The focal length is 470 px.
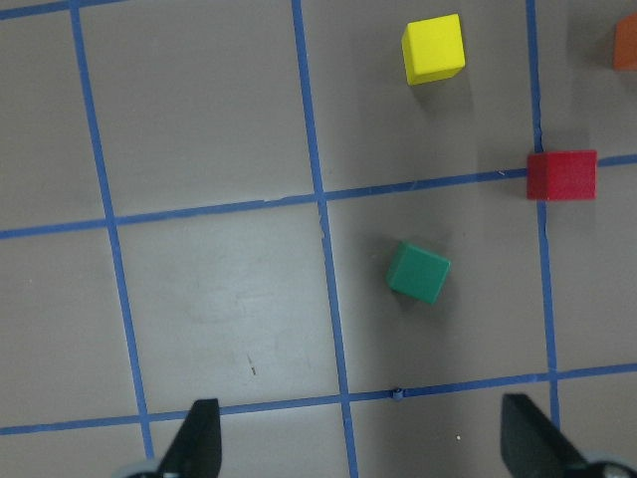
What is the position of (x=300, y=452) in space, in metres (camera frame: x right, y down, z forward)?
(-0.032, 0.256, 0.553)

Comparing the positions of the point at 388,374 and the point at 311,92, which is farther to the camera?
the point at 388,374

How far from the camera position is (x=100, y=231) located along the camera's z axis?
0.52 m

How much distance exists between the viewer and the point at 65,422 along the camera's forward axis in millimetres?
548

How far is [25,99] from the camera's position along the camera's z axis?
0.49 meters

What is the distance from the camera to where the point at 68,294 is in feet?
1.74

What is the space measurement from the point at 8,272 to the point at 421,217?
46.9 centimetres

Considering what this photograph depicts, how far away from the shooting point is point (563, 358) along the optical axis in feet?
1.74

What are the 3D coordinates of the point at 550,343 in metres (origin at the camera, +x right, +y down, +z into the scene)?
(0.254, 0.119, 0.526)

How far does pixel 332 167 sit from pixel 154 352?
295mm

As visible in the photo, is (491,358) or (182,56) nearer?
(182,56)

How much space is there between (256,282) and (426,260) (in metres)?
0.19

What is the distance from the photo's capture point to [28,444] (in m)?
0.56

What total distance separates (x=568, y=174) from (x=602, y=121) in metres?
0.09

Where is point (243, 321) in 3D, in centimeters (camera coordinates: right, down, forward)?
(-9.5, 9.5, 53.0)

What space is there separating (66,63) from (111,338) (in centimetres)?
30.4

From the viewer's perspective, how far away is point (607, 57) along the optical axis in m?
0.47

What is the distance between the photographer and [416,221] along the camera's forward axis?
1.655ft

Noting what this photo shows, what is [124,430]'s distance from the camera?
0.55m

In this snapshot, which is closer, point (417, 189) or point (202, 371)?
point (417, 189)

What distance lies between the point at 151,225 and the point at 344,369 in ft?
0.89
